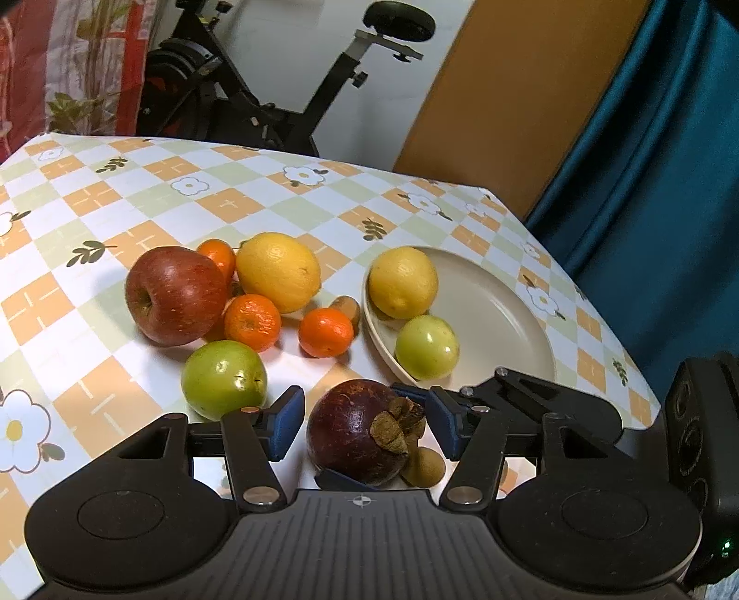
Which is closer: the spot at (146, 356), the spot at (142, 181)? Use a full sentence.
Weighing the spot at (146, 356) against the spot at (142, 181) for camera distance, the nearer is the spot at (146, 356).
Is the checked tablecloth @ (139, 183) further away from the camera than the mangosteen @ (367, 431)? Write 1 for yes and 0 for no.
1
Where along the depth axis is the spot at (579, 204), counting from the camera? Use inches. Use a full sentence.
The estimated depth of the spot at (579, 204) from the camera is 24.4 inches.
Out of the spot at (566, 379) and the spot at (433, 201), which one is the farther away? Use a full sentence.
Between the spot at (566, 379) and the spot at (433, 201), the one lying at greater depth is the spot at (433, 201).
What's the distance to the spot at (177, 224) from the camera position? Use inches. Use a full sentence.
The camera is separated from the spot at (177, 224) by 10.9 inches.
How far does the spot at (349, 85) lie from the point of view of this shot? Use inches. Use a full sentence.
The spot at (349, 85) sits 41.9 inches from the camera.
Determine the distance from the mangosteen @ (367, 431) to the checked tablecloth @ (139, 183). Use inches. Use a full sentence.
A string stretched from the mangosteen @ (367, 431) to the checked tablecloth @ (139, 183) would measure 13.6 inches.
